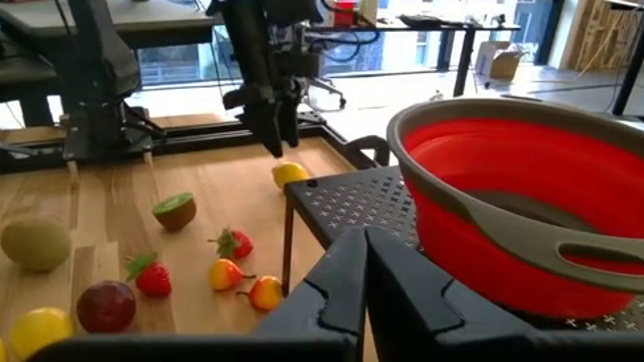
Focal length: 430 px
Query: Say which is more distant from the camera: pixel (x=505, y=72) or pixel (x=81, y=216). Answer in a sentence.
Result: Pixel (x=505, y=72), it's more distant.
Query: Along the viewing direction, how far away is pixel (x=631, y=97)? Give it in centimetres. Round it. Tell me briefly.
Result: About 380 centimeters.
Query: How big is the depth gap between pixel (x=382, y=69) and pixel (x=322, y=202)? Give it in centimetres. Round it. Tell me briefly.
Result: By about 381 centimeters.
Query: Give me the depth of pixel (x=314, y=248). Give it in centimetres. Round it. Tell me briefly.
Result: Estimated at 52 centimeters.
